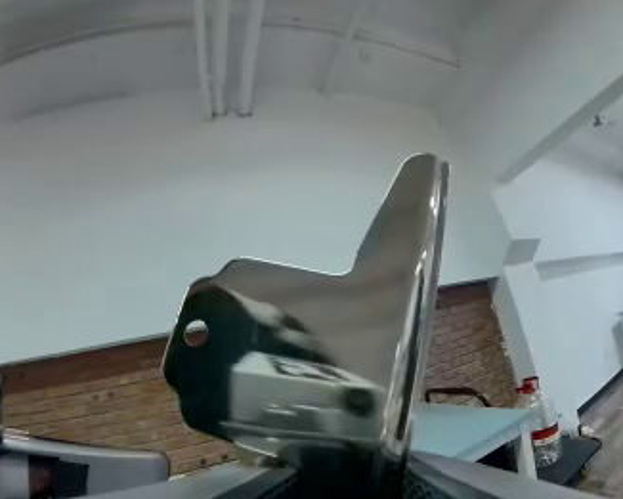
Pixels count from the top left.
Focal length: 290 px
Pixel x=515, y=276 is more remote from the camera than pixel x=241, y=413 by 1.70 meters.
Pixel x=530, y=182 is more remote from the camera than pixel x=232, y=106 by 0.59 meters.
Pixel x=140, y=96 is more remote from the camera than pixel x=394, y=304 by 1.70 meters.
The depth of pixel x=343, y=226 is 1.66 meters.
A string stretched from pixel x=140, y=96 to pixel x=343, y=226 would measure 1.62 meters.
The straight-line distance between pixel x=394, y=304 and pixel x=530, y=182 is 3.28 meters.
